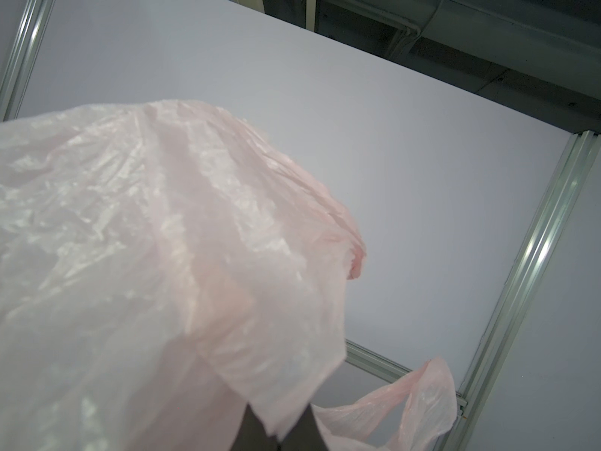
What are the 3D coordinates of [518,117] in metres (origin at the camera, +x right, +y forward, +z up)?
(0.434, 0.552, 0.205)

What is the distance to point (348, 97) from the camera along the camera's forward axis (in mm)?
544

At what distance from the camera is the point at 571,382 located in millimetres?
448

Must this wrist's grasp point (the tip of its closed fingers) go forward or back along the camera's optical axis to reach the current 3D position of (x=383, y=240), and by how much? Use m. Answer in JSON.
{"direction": "forward", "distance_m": 0.465}

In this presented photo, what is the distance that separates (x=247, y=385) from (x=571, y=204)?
0.69 meters

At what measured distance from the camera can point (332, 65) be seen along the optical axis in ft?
1.77

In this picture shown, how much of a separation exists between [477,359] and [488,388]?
48 mm

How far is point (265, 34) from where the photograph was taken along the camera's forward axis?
0.54 m

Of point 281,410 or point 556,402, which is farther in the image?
point 556,402

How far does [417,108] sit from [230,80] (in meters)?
0.40

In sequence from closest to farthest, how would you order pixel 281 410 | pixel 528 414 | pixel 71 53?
pixel 281 410, pixel 528 414, pixel 71 53

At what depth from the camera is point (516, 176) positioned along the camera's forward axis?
0.56 m

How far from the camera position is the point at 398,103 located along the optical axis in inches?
21.52

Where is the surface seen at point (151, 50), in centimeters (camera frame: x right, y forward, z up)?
(-34.1, 53.6, 37.5)

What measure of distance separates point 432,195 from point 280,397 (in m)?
0.57

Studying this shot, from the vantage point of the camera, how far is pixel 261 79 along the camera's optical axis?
0.54 meters

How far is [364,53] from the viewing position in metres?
0.54

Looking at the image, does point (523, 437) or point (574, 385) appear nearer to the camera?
point (574, 385)

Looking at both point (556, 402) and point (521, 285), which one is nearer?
point (556, 402)

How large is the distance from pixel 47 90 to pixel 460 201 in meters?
0.96

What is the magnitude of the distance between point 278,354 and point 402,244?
1.708ft

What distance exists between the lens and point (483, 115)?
55.1 cm

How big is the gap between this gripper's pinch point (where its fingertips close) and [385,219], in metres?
0.50

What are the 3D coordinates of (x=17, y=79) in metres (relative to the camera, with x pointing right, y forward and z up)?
(-0.667, 0.521, 0.323)

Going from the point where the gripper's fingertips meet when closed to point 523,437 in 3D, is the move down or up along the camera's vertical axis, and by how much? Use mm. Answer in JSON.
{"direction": "down", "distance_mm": 288}

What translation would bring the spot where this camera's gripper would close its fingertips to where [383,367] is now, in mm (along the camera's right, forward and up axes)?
(178, 457, -226)

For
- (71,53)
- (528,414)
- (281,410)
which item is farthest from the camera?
(71,53)
